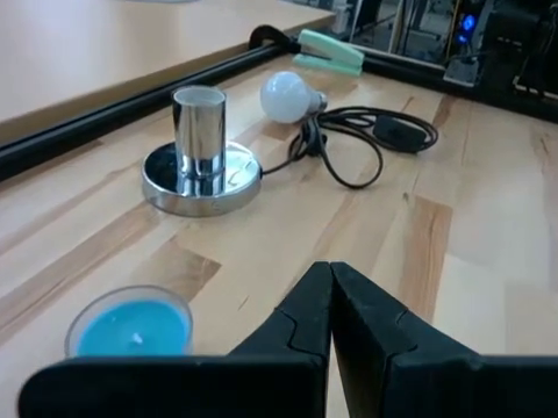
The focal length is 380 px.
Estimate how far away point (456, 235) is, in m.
0.32
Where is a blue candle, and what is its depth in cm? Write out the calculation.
Pixel: (142, 329)
Edges: (85, 328), (190, 328)
Span in the image = 190 − 85 = 105 px
True span ≈ 4.6 cm
Distance from the camera = focal length × true span / span in the image = 380 × 4.6 / 105 = 16.6 cm
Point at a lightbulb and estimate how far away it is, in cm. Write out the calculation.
Pixel: (291, 100)
Edges: (275, 120), (304, 82)
Span in the image = √((304 − 275)² + (120 − 82)²) = 48 px
True span ≈ 5.3 cm
Distance from the camera = focal length × true span / span in the image = 380 × 5.3 / 48 = 42.0 cm
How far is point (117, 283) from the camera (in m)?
0.23
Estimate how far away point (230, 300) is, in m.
0.23
